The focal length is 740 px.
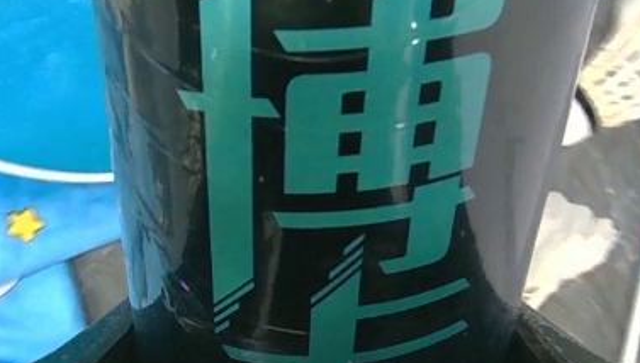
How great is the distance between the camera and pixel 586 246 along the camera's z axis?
304 mm

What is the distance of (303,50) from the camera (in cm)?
7.8

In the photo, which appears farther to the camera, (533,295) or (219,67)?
(533,295)

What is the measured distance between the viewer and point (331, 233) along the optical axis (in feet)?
0.288

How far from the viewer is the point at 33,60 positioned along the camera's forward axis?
25.0 centimetres

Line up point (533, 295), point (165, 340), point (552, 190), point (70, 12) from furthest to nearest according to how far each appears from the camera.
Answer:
1. point (552, 190)
2. point (533, 295)
3. point (70, 12)
4. point (165, 340)

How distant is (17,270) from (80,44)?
82 millimetres

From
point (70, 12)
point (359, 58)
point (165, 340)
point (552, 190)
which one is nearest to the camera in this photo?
point (359, 58)

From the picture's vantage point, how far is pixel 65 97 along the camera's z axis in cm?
25.5

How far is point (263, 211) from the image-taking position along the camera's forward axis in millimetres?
87

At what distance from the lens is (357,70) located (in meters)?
0.078

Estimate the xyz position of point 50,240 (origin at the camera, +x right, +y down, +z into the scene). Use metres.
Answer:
(-0.097, 0.021, 0.264)

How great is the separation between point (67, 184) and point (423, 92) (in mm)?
212

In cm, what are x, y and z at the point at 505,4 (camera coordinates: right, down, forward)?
(2.0, -1.9, 8.0)

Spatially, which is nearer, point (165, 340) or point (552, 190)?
point (165, 340)

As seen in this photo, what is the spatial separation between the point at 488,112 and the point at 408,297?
0.085ft

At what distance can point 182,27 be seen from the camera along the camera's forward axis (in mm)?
80

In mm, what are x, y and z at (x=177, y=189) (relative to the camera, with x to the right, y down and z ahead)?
(-17, 1, 90)

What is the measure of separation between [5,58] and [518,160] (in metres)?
0.204

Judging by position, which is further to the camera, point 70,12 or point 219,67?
point 70,12

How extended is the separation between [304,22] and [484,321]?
5.3 centimetres

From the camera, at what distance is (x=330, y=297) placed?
0.303 ft

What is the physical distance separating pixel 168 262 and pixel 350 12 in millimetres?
42
